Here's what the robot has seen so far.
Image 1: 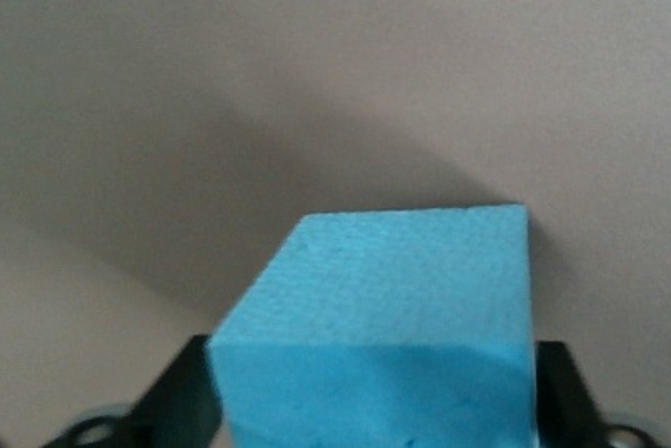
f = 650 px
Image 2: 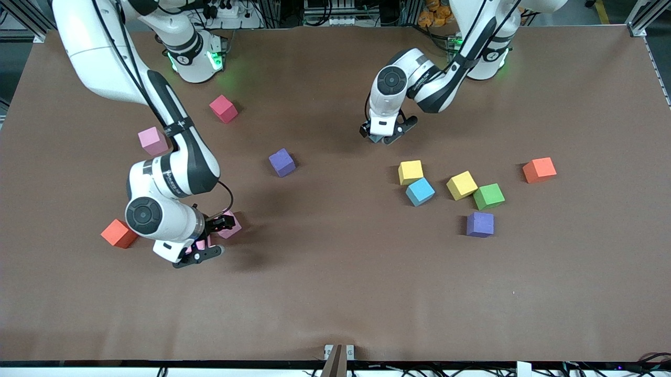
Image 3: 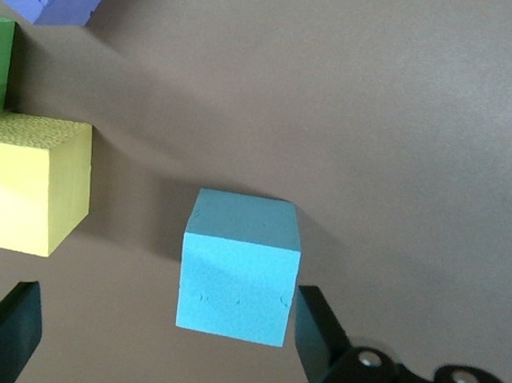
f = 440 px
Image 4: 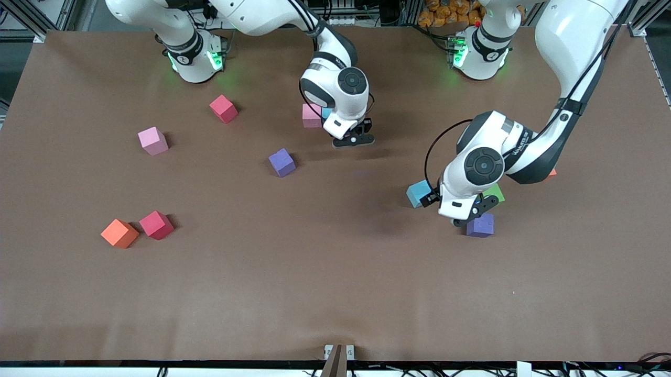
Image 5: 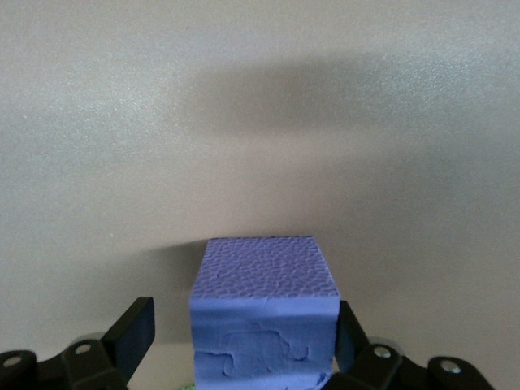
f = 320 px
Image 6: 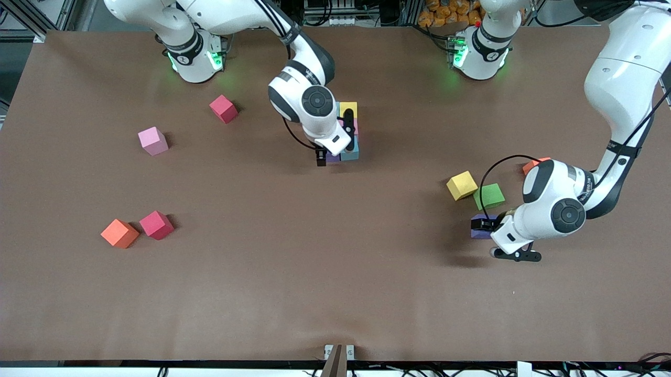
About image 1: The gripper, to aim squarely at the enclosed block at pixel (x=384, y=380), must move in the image up.
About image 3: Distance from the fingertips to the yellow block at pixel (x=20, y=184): 11.4 centimetres.
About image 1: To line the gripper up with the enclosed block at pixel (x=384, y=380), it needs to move 0.4 centimetres right.
